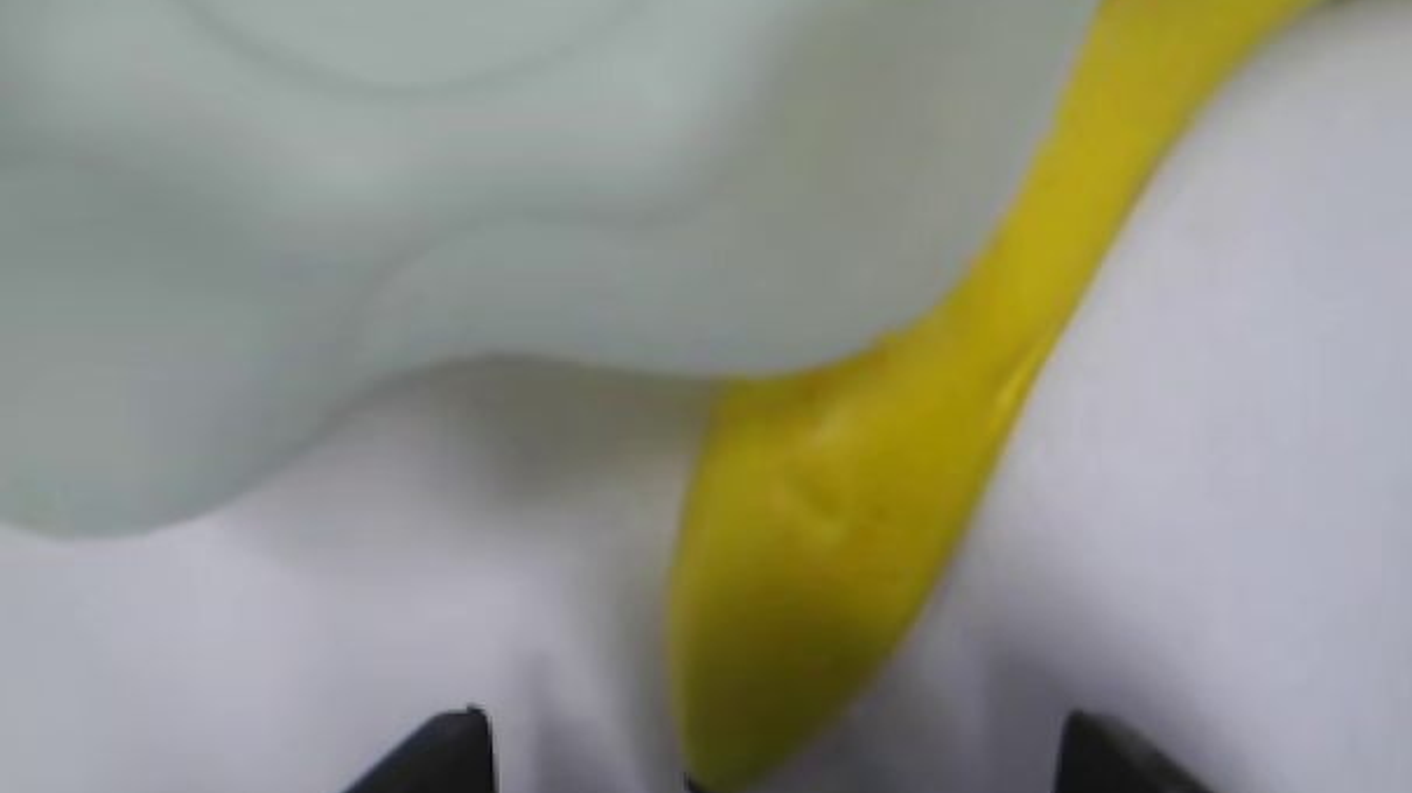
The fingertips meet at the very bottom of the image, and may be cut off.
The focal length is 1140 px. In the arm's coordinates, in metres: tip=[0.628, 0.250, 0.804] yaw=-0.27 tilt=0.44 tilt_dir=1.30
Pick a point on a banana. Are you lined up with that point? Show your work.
Banana: pixel (836, 483)
Going straight down, the gripper lands at: (767, 756)
Error right in the image: about 0.007 m
Error up in the image: about 0.033 m
Image right, in the arm's axes = (cos(yaw), sin(yaw)) = (cos(-0.27), sin(-0.27)) = (0.964, -0.267)
Image up, in the arm's axes = (-sin(yaw), cos(yaw)) = (0.267, 0.964)
Move = error right * image right + error up * image up = 0.007 * (0.964, -0.267) + 0.033 * (0.267, 0.964) = (0.016, 0.030) m
New position = tip + move = (0.628, 0.250) + (0.016, 0.030) = (0.644, 0.280) m
Distance to move = sqrt(0.016^2 + 0.030^2) = 0.034 m
Lined up (within 0.02 m)? 0.034 >= 0.02, so no
